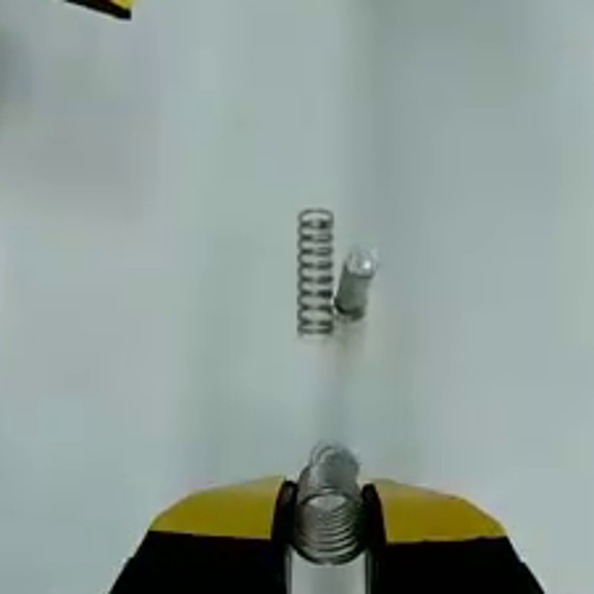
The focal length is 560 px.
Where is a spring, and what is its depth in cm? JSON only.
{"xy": [316, 316], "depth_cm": 23.8}
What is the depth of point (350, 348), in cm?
23.4
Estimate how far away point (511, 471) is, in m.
0.217
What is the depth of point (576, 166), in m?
0.271
